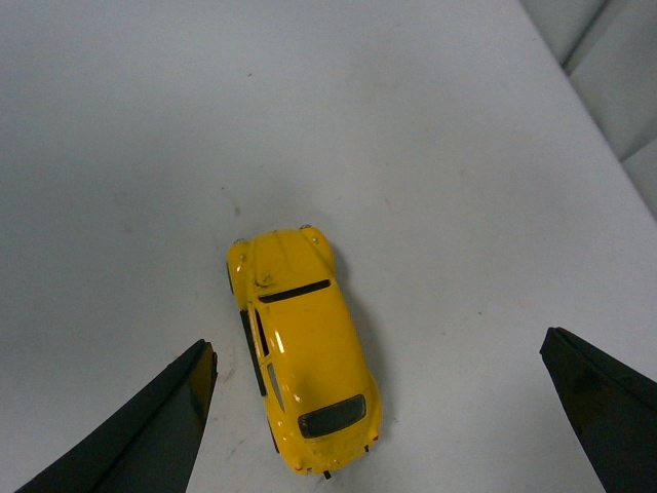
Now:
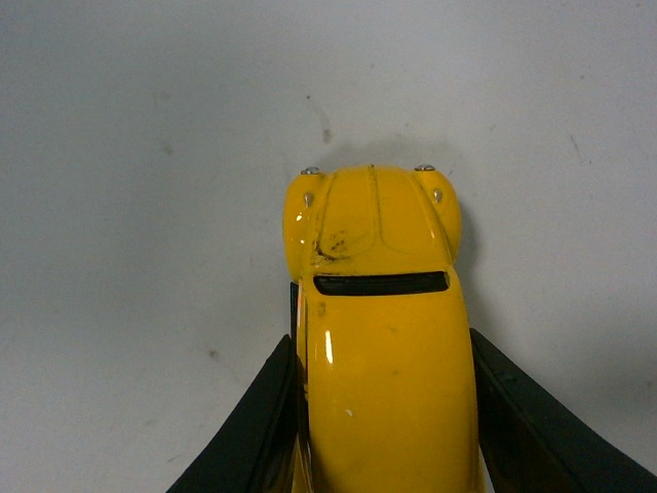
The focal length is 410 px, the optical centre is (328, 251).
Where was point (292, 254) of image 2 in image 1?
[238, 290]
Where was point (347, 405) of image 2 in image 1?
[283, 358]
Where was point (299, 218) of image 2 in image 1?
[238, 269]
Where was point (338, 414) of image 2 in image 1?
[278, 363]
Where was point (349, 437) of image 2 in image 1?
[286, 374]
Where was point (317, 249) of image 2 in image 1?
[255, 283]
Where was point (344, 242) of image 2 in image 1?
[270, 276]
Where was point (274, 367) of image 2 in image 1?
on the gripper
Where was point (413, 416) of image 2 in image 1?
[317, 358]
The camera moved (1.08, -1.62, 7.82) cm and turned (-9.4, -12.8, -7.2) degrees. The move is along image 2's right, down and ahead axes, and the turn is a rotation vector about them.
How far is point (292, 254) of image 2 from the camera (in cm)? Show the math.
Same point in image 1: (238, 290)
Lens distortion: small
Corrected for the turn = (238, 290) rotated by (9.4, 12.8, 7.2) degrees = (331, 217)
Disparity in x = 331 - 292 = 39 px
Pixels from centre = 331 - 328 = 3 px
Depth = (focal length * move right - pixels from centre * move ahead) / disparity = (410 * 1.08 - 3 * 7.82) / 39 = (442.8 - 23.46) / 39 = 419.34 / 39 = 10.8 cm
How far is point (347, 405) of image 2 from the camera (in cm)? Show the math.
Same point in image 1: (283, 358)
Lens distortion: small
Corrected for the turn = (283, 358) rotated by (9.4, 12.8, 7.2) degrees = (366, 288)
Disparity in y = 288 - 405 = -117 px
Pixels from centre = 288 - 251 = 37 px
Depth = (focal length * move down - pixels from centre * move ahead) / disparity = (410 * (-1.62) - 37 * 7.82) / (-117) = (-664.2 - 289.34) / (-117) = -953.54 / (-117) = 8.1 cm
